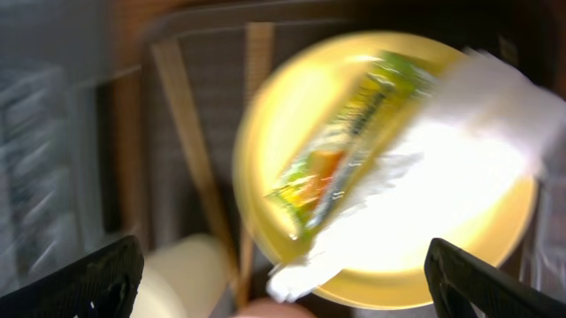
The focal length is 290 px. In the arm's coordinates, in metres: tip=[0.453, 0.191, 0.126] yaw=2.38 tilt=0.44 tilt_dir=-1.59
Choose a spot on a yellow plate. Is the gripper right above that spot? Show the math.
Yellow plate: at (297, 96)
Spot straight below the gripper: (328, 192)
Offset right in the image ≈ -0.027 m
Offset up in the image ≈ 0.067 m
Image right, in the arm's axes = (cos(yaw), sin(yaw)) = (cos(2.38), sin(2.38)) = (-0.724, 0.690)
Image up, in the arm's axes = (-sin(yaw), cos(yaw)) = (-0.690, -0.724)
Move = offset right · image right + offset up · image up = -0.027 · (-0.724, 0.690) + 0.067 · (-0.690, -0.724) = (-0.027, -0.067) m
New position = tip + move = (0.453, 0.191) + (-0.027, -0.067) = (0.426, 0.124) m
Length of the move = √((-0.027)² + (-0.067)²) = 0.072 m
Lined up (within 0.02 m)? 0.072 ≥ 0.02, so no
